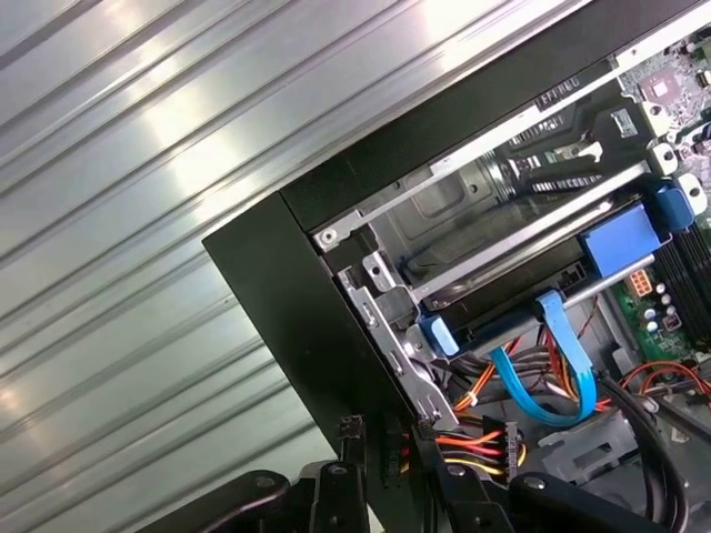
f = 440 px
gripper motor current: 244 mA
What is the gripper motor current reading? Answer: The gripper motor current is 244 mA.
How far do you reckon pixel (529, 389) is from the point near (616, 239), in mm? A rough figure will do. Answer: That's roughly 185 mm.
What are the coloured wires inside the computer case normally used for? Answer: They carry power or signals between the computer's parts.
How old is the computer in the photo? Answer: Can't tell from the photo.
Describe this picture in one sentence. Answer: An open black computer case with cables, circuit boards and blue plastic parts inside sits on a ridged metal surface, with a black gripper at the bottom edge.
